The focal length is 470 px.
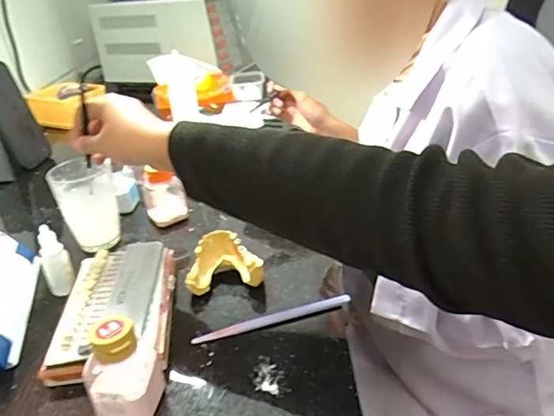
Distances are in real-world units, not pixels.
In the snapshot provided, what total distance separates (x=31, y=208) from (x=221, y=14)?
62.6 cm

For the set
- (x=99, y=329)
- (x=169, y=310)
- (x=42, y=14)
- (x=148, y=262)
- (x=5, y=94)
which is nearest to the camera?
(x=99, y=329)

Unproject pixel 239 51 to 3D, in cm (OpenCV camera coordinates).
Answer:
(-9.3, -38.9, 117.5)

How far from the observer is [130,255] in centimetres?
46.4

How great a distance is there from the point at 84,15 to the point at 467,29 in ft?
3.46

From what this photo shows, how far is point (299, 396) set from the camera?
33.9cm

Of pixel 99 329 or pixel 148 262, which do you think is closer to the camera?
pixel 99 329

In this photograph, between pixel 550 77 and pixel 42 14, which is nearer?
pixel 550 77

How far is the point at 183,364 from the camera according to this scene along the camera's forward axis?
369mm

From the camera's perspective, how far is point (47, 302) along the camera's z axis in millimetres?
454

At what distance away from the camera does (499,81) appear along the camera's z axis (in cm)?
41.5

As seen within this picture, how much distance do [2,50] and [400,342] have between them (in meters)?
0.90

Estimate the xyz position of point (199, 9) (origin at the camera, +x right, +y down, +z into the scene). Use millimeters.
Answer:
(-171, -435, 1030)

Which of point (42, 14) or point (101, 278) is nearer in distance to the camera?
point (101, 278)

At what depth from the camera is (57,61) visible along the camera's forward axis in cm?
135.6

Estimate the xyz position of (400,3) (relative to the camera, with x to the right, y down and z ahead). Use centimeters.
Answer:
(19.2, -32.0, 75.2)

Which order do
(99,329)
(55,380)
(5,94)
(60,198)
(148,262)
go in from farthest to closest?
(5,94)
(60,198)
(148,262)
(55,380)
(99,329)

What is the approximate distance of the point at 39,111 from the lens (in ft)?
3.23

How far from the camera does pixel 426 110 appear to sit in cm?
49.9

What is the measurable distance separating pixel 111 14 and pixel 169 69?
285mm

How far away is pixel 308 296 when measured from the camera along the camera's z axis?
0.43m

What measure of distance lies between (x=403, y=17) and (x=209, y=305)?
60.8 cm

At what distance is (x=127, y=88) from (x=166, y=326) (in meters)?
1.00
